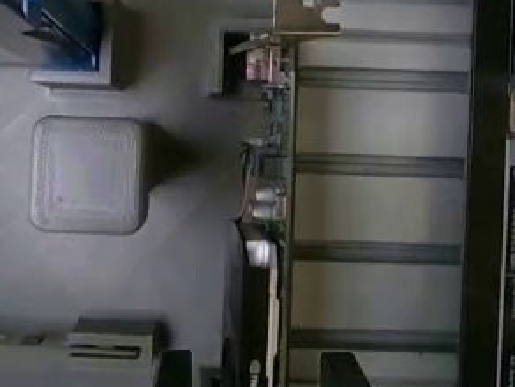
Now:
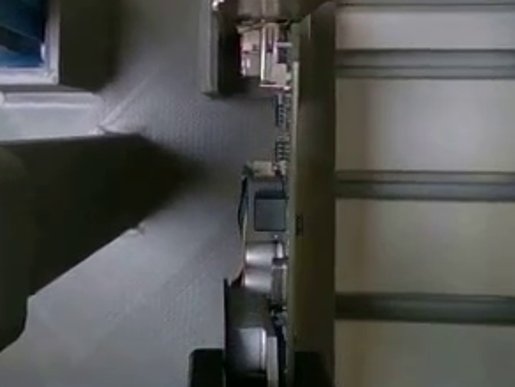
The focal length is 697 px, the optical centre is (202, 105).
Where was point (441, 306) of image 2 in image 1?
[364, 249]
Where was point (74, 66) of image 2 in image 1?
[115, 71]
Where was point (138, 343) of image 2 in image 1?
[147, 276]
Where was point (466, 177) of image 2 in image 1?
[383, 159]
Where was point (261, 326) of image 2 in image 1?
[258, 236]
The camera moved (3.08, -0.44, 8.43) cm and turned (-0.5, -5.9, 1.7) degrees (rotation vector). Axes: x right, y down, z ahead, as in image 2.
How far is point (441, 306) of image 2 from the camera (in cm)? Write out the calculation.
Same point in image 1: (364, 249)
Lens distortion: small
Corrected for the turn = (364, 249) rotated by (0.5, 5.9, -1.7) degrees = (446, 241)
Parallax in y = 241 - 306 = -65 px
Pixels from centre = 241 - 105 = 136 px
Depth = (focal length · move down - pixels from centre · move ahead) / parallax = (697 · (-0.44) - 136 · 8.43) / (-65) = (-306.68 - 1146.48) / (-65) = -1453.16 / (-65) = 22.4 cm
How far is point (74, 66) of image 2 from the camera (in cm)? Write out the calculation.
Same point in image 1: (115, 71)
Lens distortion: small
Corrected for the turn = (115, 71) rotated by (0.5, 5.9, -1.7) degrees = (186, 67)
Parallax in x = 186 - 74 = 112 px
Pixels from centre = 186 - 202 = -16 px
Depth = (focal length · move right - pixels from centre · move ahead) / parallax = (697 · 3.08 - (-16) · 8.43) / 112 = (2146.76 - (-134.88)) / 112 = 2281.64 / 112 = 20.4 cm
